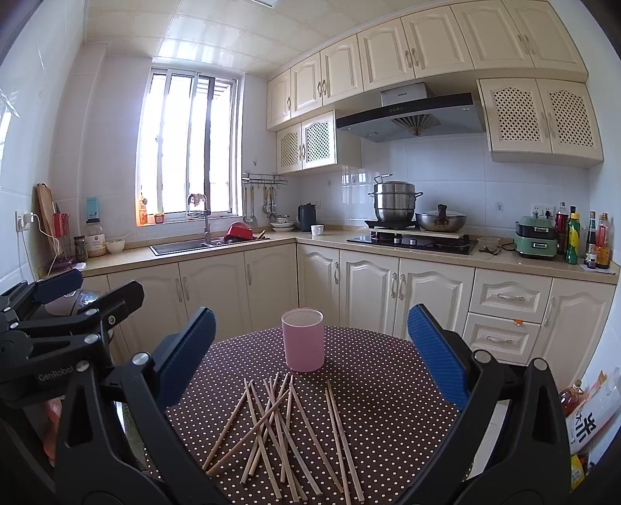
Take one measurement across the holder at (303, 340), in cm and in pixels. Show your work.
Actual span ≈ 7.6 cm
Edge pixels: (283, 341), (324, 338)
Apparent span = sqrt((324 - 283)^2 + (341 - 338)^2) = 41 px
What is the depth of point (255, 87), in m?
1.940
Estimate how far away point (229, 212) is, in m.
2.039
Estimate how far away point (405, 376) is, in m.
0.374
